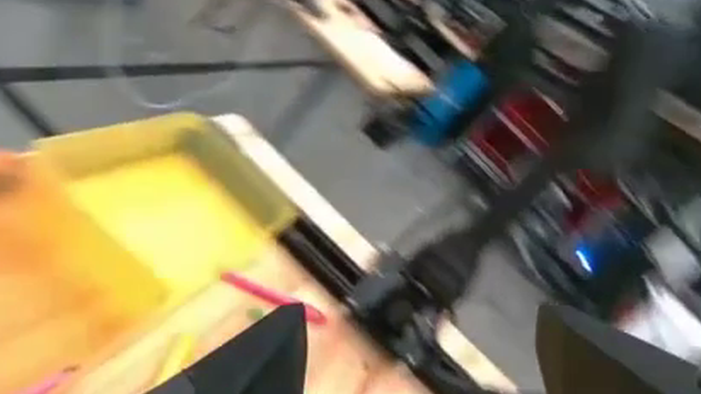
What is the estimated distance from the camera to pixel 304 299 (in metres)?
0.694

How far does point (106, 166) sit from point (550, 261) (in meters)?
3.977

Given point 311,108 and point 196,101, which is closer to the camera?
point 311,108

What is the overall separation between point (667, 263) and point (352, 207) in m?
2.468

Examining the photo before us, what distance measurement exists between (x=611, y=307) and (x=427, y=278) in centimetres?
380.6

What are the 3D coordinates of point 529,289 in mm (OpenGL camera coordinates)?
(1268, -651, -3812)

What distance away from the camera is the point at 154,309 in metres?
0.486

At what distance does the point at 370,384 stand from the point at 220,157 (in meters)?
0.352

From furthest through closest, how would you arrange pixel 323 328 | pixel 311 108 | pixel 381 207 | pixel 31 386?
pixel 381 207 > pixel 311 108 > pixel 323 328 > pixel 31 386

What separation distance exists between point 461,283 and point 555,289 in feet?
12.253

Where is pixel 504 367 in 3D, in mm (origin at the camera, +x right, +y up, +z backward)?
(808, -895, -2810)

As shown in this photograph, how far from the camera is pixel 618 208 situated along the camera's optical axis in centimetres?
395.7

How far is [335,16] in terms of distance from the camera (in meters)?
2.220

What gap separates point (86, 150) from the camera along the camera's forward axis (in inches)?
22.59

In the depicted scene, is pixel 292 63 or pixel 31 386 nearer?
pixel 31 386

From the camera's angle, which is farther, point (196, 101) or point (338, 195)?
point (338, 195)

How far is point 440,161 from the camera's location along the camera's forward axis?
4.602 metres

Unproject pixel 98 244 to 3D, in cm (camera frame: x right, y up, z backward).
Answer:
(-22.0, -4.2, -49.1)

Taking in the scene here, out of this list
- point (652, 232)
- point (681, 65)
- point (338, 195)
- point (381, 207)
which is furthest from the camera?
point (652, 232)

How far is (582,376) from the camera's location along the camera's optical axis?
0.275 ft

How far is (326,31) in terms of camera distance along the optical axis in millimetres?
1982

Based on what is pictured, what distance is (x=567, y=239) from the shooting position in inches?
162.36

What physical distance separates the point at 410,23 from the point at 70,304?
4.245 metres
